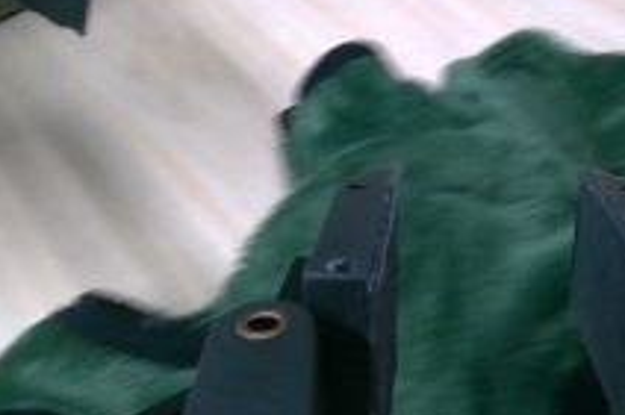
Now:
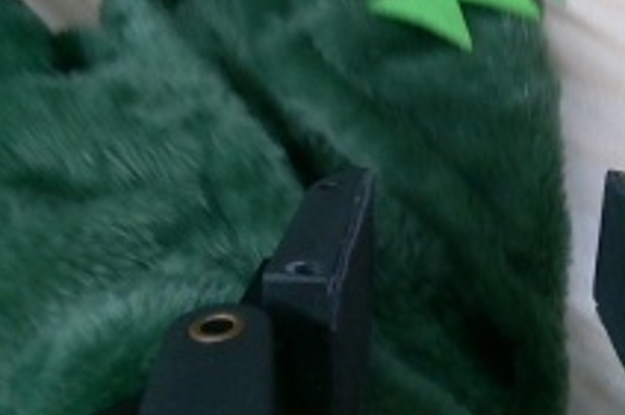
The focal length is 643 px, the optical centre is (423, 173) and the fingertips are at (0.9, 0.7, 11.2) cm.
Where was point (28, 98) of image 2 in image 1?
[443, 141]
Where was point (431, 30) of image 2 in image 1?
out of view
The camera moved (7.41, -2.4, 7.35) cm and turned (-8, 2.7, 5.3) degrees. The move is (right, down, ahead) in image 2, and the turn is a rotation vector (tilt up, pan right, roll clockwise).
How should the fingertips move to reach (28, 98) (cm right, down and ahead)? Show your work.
Same point in image 1: (443, 141)
Lens distortion: small
Without the rotation = (443, 141) rotated by (8, -2.7, -5.3) degrees = (405, 50)
Shift in x = 405 − 28 = 377 px
Pixels from centre = 405 − 423 = -18 px
Depth = (focal length × move right − pixels from centre × move ahead) ÷ shift = (643 × 7.41 − (-18) × 7.35) ÷ 377 = (4764.63 − (-132.3)) ÷ 377 = 4896.93 ÷ 377 = 13.0 cm
Right of the camera = (x − centre x) × depth ÷ focal length = (28 − 423) × 13.0 ÷ 643 = -8.0 cm
Down from the camera = (y − centre y) × depth ÷ focal length = (98 − 173) × 13.0 ÷ 643 = -1.5 cm
From the fingertips = (right, down, depth) − fingertips = (-8.0, -1.5, 13.0) − (0.9, 0.7, 11.2) = (-8.9, -2.2, 1.8) cm
Is that point where the fingertips would close? no
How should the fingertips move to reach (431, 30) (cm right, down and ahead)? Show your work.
Same point in image 1: out of view, so can't triangulate
Estimated depth ≈ 12.3 cm
Right of the camera = (x − centre x) × depth ÷ focal length = (431 − 423) × 12.3 ÷ 643 = 0.2 cm
Down from the camera = (y − centre y) × depth ÷ focal length = (30 − 173) × 12.3 ÷ 643 = -2.7 cm
From the fingertips = (right, down, depth) − fingertips = (0.2, -2.7, 12.3) − (0.9, 0.7, 11.2) = (-0.7, -3.4, 1.1) cm
Is that point where the fingertips would close? no
